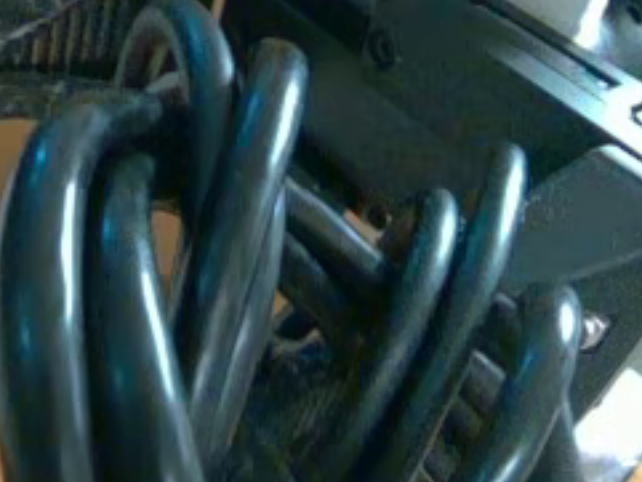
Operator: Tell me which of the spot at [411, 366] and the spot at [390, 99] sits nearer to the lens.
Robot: the spot at [411, 366]
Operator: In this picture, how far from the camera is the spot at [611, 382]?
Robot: 6 inches
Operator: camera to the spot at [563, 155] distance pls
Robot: 6 inches
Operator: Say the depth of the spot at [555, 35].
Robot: 7 inches
